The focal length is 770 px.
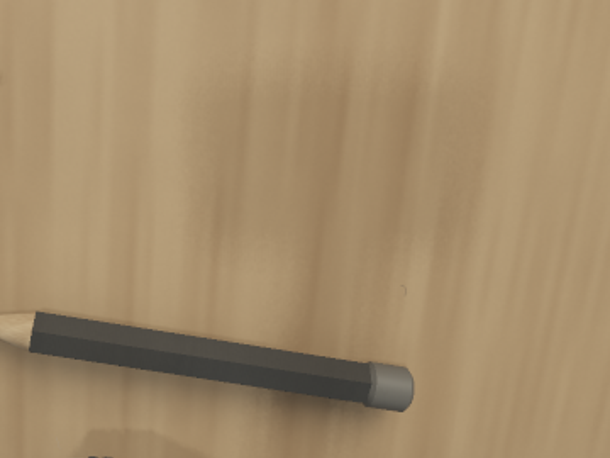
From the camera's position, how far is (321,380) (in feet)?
0.533

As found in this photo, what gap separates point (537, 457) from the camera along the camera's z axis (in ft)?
0.623

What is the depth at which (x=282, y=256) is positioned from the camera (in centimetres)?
16.1

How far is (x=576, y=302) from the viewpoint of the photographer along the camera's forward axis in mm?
178

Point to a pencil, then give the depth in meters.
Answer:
(200, 358), 0.156 meters

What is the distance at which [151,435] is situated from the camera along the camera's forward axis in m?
0.170

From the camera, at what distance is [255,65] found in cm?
14.7
